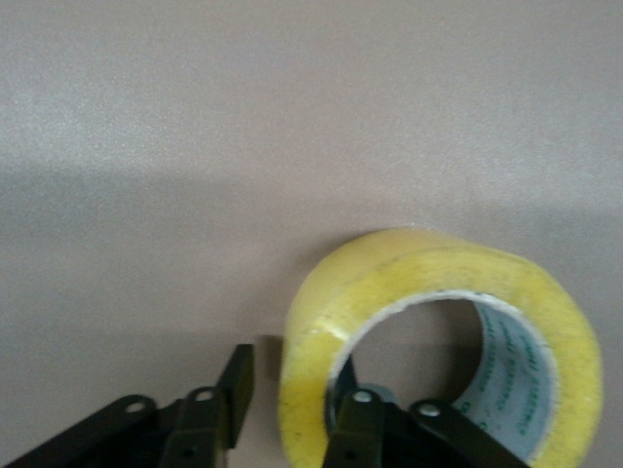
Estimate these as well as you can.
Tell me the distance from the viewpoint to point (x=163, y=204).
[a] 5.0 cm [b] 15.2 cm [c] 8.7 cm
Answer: b
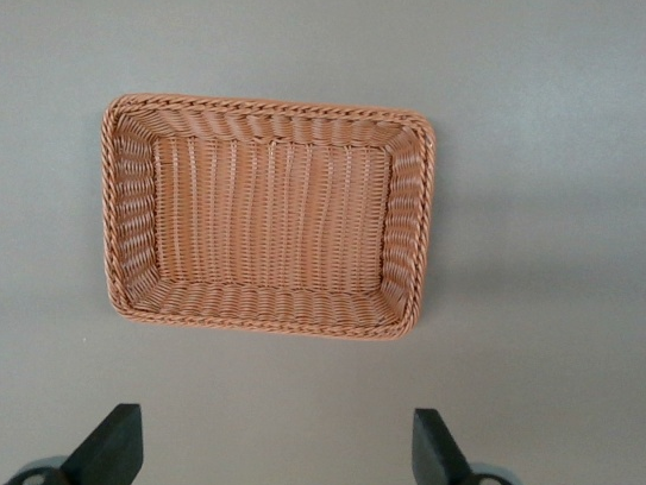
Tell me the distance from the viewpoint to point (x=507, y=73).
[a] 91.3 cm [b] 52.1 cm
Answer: b
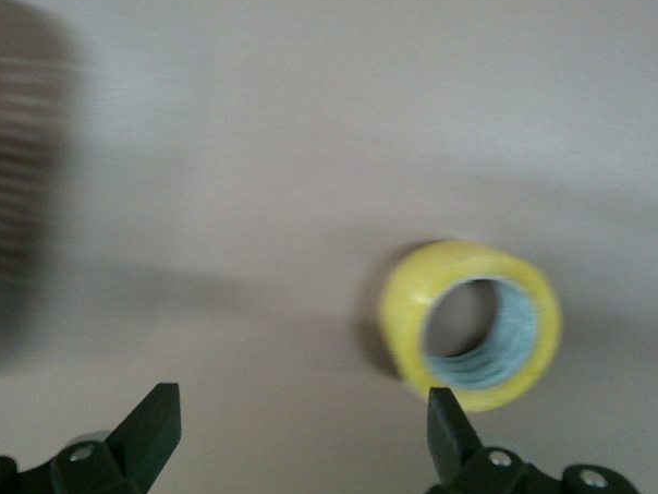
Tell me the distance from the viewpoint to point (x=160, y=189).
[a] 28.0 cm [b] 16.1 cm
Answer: a
